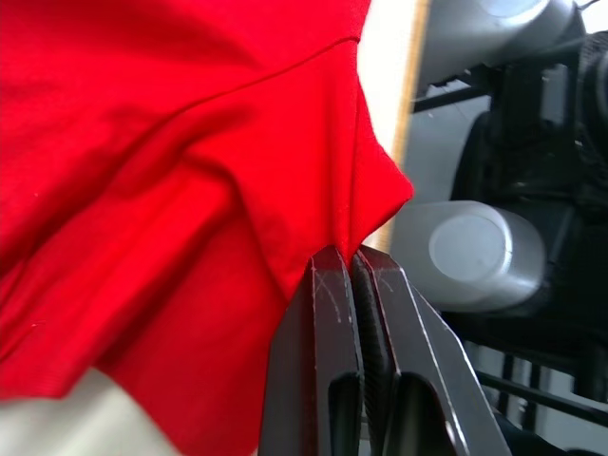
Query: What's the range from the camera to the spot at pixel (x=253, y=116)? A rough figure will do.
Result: Approx. 4 inches
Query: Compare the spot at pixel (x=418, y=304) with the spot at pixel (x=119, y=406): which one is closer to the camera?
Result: The spot at pixel (x=418, y=304)
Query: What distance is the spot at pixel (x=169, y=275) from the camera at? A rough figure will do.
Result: Approx. 4 inches
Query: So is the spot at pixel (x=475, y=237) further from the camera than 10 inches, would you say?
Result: Yes
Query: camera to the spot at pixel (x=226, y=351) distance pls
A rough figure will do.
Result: Approx. 4 inches
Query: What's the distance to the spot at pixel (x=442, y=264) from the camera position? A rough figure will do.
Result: Approx. 12 inches
